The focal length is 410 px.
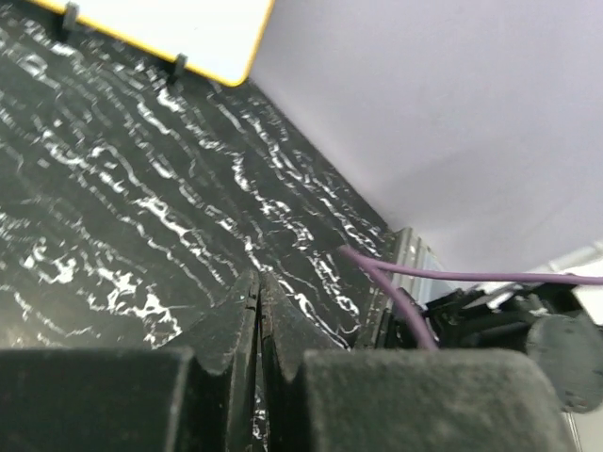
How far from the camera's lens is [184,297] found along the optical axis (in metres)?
0.407

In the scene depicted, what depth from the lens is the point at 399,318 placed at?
64.0 cm

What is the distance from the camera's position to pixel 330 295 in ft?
1.891

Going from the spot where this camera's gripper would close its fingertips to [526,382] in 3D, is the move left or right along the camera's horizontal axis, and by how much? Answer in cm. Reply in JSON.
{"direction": "right", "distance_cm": 3.4}

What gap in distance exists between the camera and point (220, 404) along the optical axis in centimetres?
4.8

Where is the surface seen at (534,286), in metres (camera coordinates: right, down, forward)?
(0.190, 0.050, 0.350)

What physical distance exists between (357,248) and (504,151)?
305 mm

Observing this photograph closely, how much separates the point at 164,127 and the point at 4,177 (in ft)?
0.712

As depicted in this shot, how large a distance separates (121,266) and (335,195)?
0.442 m

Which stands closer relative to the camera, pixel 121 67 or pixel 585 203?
pixel 121 67

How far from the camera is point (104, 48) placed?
51.5 cm

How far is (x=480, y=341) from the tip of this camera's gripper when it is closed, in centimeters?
22.1

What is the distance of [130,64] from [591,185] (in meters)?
0.755

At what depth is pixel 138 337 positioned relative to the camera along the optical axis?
351 mm

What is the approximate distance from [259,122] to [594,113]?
1.708 ft

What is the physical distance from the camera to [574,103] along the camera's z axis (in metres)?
0.665

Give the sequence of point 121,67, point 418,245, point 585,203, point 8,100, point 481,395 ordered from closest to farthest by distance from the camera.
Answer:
1. point 481,395
2. point 8,100
3. point 121,67
4. point 585,203
5. point 418,245

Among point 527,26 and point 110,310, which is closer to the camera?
point 110,310

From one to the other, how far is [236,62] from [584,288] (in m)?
0.532

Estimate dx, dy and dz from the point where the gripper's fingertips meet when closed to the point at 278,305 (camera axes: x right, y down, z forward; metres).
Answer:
(0.010, 0.002, -0.041)

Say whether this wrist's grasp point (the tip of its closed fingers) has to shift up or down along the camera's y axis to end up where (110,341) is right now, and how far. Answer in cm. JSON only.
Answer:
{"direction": "down", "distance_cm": 8.0}

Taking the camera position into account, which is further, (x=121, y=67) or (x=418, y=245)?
(x=418, y=245)

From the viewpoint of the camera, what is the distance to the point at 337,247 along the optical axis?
654mm

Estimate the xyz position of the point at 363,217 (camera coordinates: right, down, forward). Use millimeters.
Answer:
(112, -15, 768)

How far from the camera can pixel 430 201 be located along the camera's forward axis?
0.818m

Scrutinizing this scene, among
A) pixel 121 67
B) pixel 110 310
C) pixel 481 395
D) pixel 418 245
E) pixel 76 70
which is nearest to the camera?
pixel 481 395

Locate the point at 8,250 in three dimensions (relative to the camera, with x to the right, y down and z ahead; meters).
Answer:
(-0.239, 0.020, 0.310)
